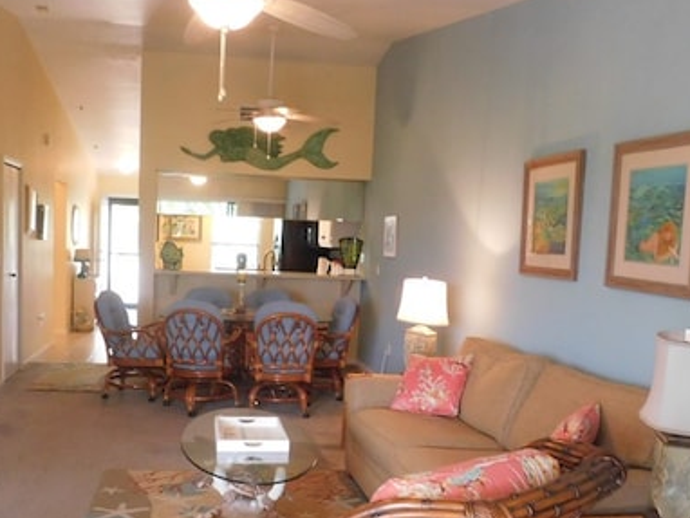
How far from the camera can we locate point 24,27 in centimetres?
604

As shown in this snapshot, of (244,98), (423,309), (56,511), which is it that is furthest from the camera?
(244,98)

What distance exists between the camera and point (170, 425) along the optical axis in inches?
198

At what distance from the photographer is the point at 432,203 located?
555 centimetres

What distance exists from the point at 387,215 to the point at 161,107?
7.90 ft

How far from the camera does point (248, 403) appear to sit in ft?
18.8

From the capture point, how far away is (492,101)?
4.68m

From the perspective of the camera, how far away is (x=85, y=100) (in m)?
8.48

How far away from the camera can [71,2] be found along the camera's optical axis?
5.20 metres

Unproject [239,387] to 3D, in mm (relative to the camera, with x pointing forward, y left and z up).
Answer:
(6286, 966, -1173)

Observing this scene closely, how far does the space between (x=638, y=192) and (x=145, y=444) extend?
129 inches

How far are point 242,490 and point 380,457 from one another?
724mm

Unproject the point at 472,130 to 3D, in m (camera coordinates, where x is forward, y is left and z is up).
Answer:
(4.94, -0.86, 0.86)

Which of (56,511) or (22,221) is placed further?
(22,221)

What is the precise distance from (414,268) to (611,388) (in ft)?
9.50

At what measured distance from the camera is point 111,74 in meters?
7.65

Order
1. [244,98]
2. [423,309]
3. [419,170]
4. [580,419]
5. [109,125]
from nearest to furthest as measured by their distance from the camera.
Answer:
[580,419]
[423,309]
[419,170]
[244,98]
[109,125]

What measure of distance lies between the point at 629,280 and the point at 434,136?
2.61m

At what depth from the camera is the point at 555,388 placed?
10.9 feet

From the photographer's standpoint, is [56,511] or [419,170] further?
[419,170]

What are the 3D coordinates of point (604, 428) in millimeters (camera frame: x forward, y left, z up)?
(2920, -1071, -708)

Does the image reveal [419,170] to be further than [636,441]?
Yes

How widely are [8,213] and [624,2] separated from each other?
5.07 meters
